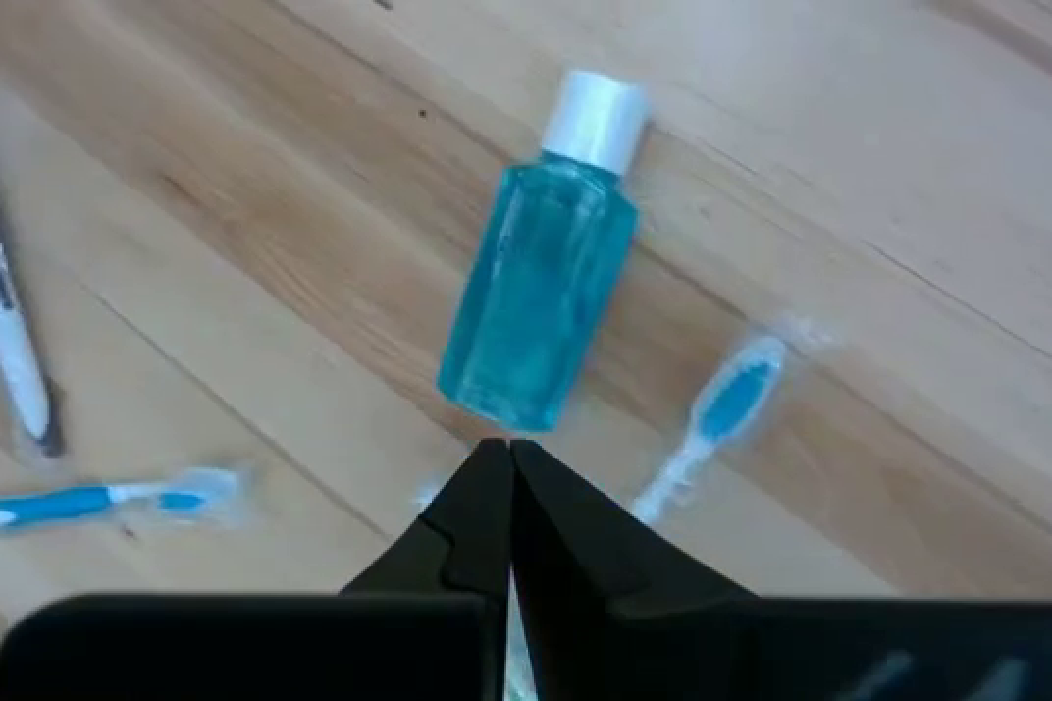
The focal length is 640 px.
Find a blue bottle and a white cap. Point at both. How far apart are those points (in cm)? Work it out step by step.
Blue bottle: at (546, 273), depth: about 16.2 cm
White cap: at (597, 120), depth: about 15.0 cm
Offset across the image: about 3.6 cm
Depth offset = 16.2 - 15.0 = 1.2 cm
Distance = sqrt(offset across the image^2 + depth offset^2) = sqrt(3.6^2 + 1.2^2) = 3.8 cm
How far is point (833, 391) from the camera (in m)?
0.162
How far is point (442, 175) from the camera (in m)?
0.184
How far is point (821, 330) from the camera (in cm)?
16.0
